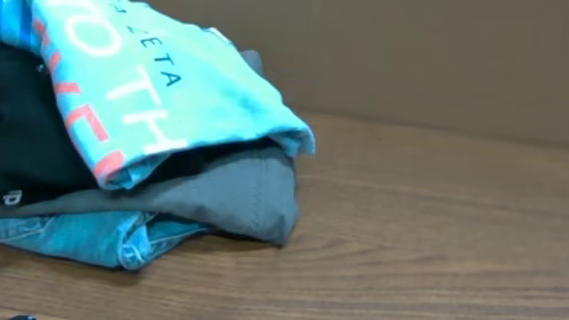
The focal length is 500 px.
Query: The point at [40, 319] and the point at [274, 107]: which is further from the camera?
Result: It would be the point at [274, 107].
Query: Tell me: the point at [409, 186] or the point at [8, 112], which is nearer the camera?
Result: The point at [8, 112] is the nearer one.
Query: is the point at [104, 137] behind the point at [519, 52] depth-wise
Result: no
Query: Estimate the distance that separates the point at [8, 112] and the point at [40, 319]. A rough figure will do.
Result: Looks like 132 mm.
Query: depth of the point at [279, 25]
A rough figure will do.
Result: I'd say 571 mm.
Query: How much is the distance from the point at [409, 186] to the point at [274, 107]? A rough figure will do.
Result: My estimate is 171 mm.
Query: distance from the point at [279, 25] to the point at [519, 52]? A rough figure will do.
Result: approx 270 mm
